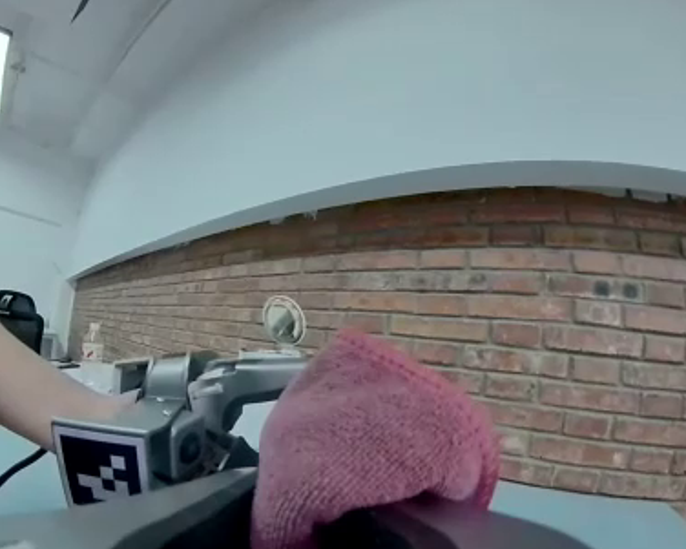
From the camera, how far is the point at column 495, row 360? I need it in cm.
56.9 cm
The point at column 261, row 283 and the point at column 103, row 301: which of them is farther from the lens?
the point at column 103, row 301
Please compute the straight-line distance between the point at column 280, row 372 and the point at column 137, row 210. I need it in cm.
184.0 cm
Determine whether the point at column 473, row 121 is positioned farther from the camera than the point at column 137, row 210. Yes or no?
no
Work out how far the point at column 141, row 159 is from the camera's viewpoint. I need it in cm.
170.2 cm
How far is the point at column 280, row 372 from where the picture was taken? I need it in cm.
17.2 cm
